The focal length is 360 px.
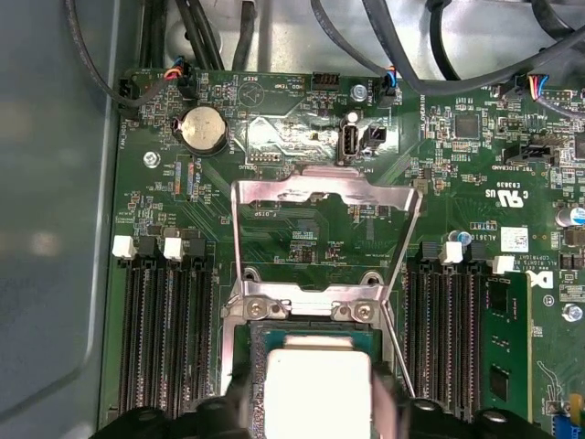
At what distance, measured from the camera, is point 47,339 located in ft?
0.410

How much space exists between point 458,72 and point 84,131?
17.9 cm

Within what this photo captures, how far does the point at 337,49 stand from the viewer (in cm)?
18.6

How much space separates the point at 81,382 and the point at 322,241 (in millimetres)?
116

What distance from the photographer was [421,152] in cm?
16.9

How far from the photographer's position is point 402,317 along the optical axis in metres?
0.161

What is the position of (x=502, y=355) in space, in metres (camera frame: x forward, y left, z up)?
(0.144, -0.085, -0.053)

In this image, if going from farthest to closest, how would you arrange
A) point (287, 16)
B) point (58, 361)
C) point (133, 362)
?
point (287, 16), point (133, 362), point (58, 361)

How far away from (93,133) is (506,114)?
0.615 feet

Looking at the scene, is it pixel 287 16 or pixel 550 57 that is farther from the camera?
pixel 287 16

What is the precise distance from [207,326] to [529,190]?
0.161 metres

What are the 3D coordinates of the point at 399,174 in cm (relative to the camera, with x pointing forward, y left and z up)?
(16.8, -5.1, 2.3)

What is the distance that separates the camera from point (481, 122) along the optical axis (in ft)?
0.561

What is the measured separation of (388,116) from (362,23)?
5.8cm

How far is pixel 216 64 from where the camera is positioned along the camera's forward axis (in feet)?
0.594

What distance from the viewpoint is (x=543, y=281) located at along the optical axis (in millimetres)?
166

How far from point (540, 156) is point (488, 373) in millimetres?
98

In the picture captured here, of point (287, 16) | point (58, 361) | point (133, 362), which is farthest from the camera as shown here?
point (287, 16)

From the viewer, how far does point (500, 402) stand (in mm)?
146

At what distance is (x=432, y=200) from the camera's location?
6.59 inches

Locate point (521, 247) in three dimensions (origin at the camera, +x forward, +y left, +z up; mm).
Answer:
(167, -107, -11)

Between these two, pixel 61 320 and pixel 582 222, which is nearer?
pixel 61 320

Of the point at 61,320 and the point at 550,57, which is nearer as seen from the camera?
the point at 61,320
